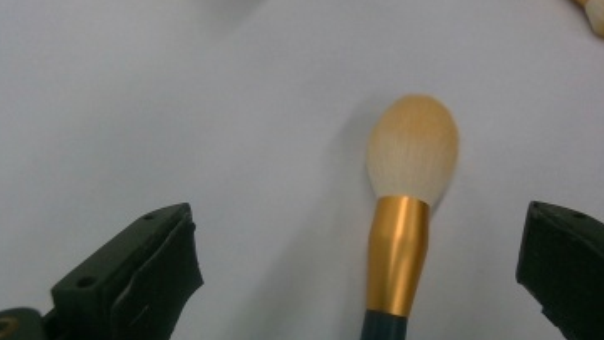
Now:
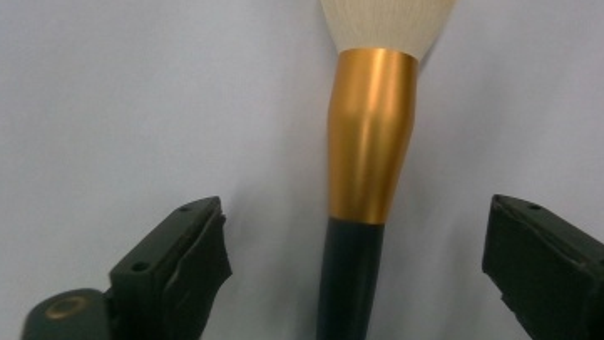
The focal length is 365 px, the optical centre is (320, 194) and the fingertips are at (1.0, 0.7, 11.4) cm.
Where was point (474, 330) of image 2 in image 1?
out of view
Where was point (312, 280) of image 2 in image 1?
out of view
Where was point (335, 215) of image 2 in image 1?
[370, 308]
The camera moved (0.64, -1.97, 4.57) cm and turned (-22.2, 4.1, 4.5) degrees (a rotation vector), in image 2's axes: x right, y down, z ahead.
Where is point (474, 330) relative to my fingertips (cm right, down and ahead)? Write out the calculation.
In image 1: out of view, so can't triangulate
Estimated depth ≈ 12.7 cm
Right of the camera = (x - centre x) × depth / focal length = (474 - 320) × 12.7 / 365 = 5.4 cm
Down from the camera = (y - centre y) × depth / focal length = (330 - 194) × 12.7 / 365 = 4.7 cm
From the fingertips = (right, down, depth) - fingertips = (5.4, 4.7, 12.7) - (1.0, 0.7, 11.4) = (4.4, 4.0, 1.3) cm
Is that point where the fingertips would close? no
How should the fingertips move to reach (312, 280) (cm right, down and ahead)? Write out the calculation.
In image 1: out of view, so can't triangulate
Estimated depth ≈ 12.0 cm
Right of the camera = (x - centre x) × depth / focal length = (312 - 320) × 12.0 / 365 = -0.3 cm
Down from the camera = (y - centre y) × depth / focal length = (280 - 194) × 12.0 / 365 = 2.8 cm
From the fingertips = (right, down, depth) - fingertips = (-0.3, 2.8, 12.0) - (1.0, 0.7, 11.4) = (-1.3, 2.1, 0.6) cm
Is that point where the fingertips would close? no
